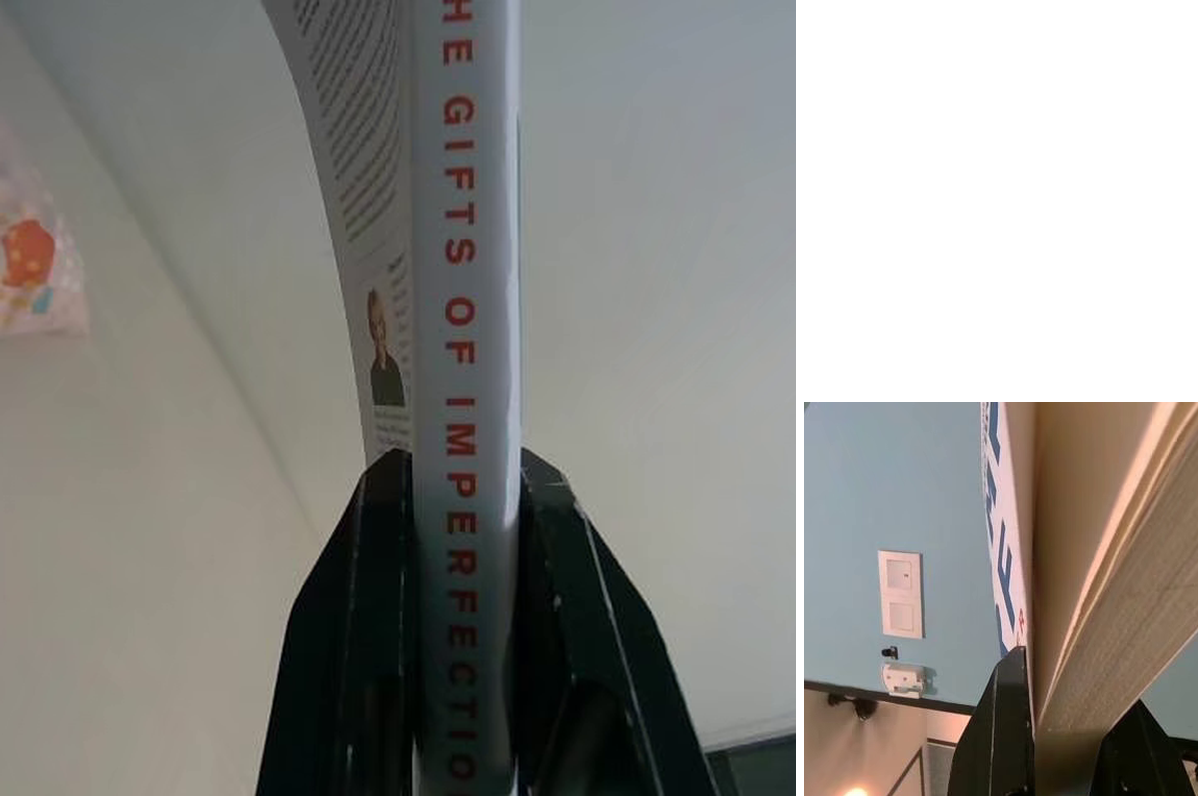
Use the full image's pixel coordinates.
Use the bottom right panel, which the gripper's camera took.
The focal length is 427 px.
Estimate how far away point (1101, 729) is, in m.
0.068
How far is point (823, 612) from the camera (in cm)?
80.3
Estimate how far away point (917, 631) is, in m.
0.766
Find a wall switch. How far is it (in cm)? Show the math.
Pixel: (902, 594)
Edge pixels: (899, 553), (902, 637)
Size in the image = sqrt((902 - 899)^2 + (637 - 553)^2) = 84 px
Actual size ≈ 15.2 cm
Distance from the camera = focal length * actual size / size in the image = 427 * 15.2 / 84 = 77.3 cm
